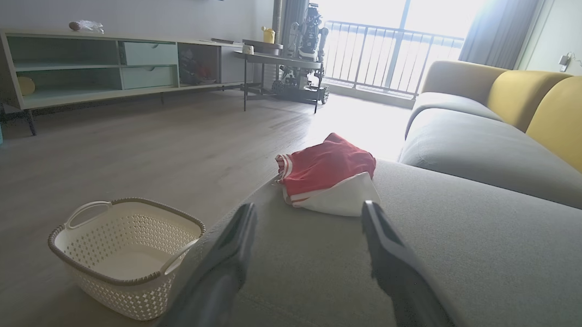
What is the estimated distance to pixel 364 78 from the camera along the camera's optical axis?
163.08 inches

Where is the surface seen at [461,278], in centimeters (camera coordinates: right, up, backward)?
(19.3, -12.9, -27.6)

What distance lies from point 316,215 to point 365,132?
211.6cm

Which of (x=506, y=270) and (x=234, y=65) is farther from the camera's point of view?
(x=234, y=65)

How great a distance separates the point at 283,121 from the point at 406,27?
2.633 meters

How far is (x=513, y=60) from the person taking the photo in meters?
3.059

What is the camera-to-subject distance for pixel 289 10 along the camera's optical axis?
3975 millimetres

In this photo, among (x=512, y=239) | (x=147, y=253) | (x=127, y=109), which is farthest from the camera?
(x=127, y=109)

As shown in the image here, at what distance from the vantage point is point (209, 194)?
1.136m

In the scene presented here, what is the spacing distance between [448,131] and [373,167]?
747mm

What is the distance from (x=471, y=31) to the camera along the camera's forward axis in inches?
126.35

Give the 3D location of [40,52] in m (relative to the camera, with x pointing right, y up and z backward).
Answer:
(-1.436, 0.639, -1.605)

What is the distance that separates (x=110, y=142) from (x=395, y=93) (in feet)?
12.036

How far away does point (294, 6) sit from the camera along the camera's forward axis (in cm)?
398.6

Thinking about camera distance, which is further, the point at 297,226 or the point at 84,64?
the point at 84,64

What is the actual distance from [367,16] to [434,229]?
4.245m

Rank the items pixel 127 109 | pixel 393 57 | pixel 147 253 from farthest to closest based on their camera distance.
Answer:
1. pixel 393 57
2. pixel 127 109
3. pixel 147 253

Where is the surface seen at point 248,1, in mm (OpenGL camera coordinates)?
(-487, 1910, -3317)

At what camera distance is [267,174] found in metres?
1.361

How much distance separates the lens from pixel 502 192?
489mm

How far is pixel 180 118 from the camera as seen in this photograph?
6.832 feet

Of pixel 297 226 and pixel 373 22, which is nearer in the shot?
pixel 297 226

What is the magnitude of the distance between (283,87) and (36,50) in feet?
7.051
